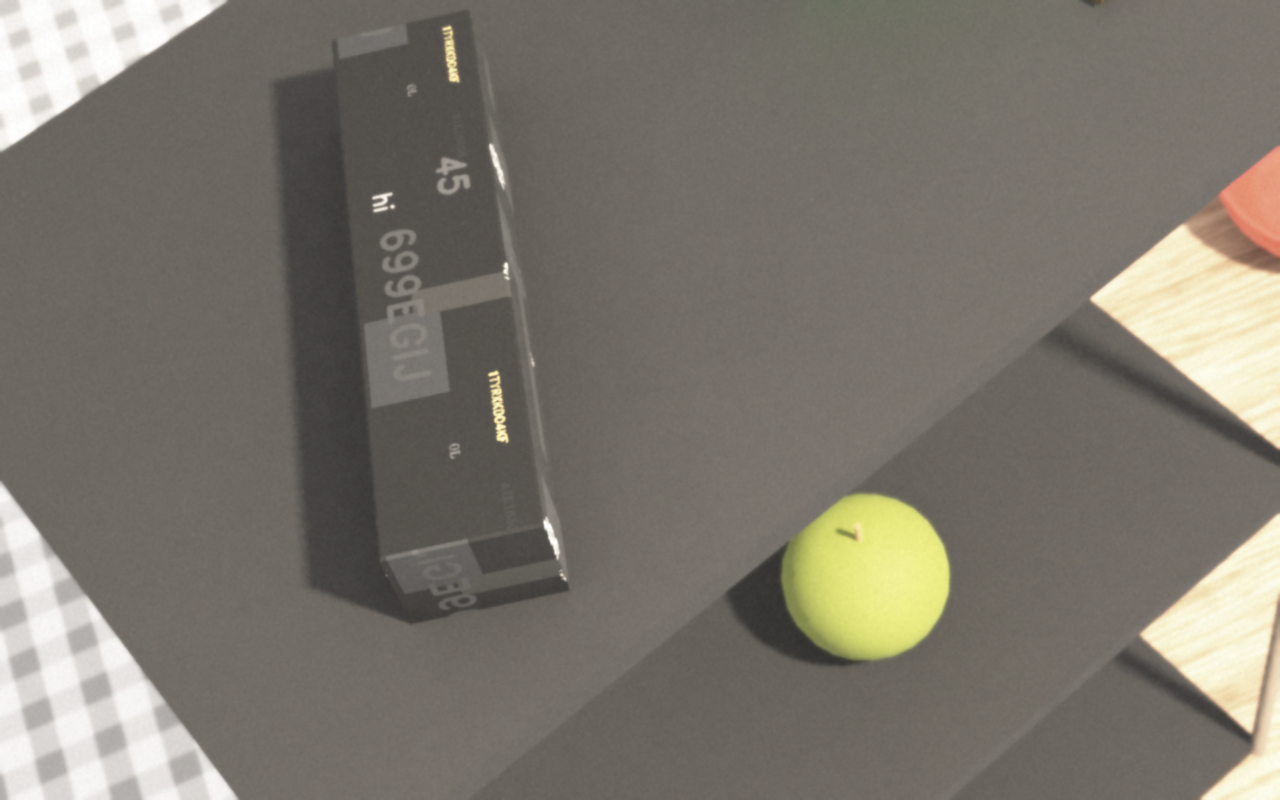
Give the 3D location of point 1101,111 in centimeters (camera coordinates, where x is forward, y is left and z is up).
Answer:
(62.3, -13.6, 8.5)

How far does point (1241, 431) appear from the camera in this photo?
850 millimetres

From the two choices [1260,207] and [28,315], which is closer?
[28,315]

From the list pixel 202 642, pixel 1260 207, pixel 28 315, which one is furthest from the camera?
pixel 1260 207

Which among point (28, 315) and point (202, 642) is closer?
point (202, 642)

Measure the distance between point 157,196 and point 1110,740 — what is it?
601 mm

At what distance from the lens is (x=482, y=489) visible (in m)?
0.54

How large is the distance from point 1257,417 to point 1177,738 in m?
0.20

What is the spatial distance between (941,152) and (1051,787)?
1.693ft

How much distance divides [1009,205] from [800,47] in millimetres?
91

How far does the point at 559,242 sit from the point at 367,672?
0.15 metres

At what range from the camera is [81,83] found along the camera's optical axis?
7.713 feet

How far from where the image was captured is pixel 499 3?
2.254 ft

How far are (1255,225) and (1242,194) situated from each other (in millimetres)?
58

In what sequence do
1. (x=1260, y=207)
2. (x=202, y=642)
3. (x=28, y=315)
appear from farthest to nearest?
(x=1260, y=207) → (x=28, y=315) → (x=202, y=642)

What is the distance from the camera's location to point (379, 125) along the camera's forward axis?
61.7 cm

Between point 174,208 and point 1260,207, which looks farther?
point 1260,207

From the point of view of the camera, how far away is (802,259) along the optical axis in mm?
611

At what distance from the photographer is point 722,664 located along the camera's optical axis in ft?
2.73

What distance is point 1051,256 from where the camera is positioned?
1.961 feet

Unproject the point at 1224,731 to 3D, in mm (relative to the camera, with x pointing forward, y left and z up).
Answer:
(1052, -291, -165)

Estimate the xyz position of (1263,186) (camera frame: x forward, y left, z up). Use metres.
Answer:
(1.234, -0.365, 0.125)

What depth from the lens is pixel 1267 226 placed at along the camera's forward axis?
1218 mm
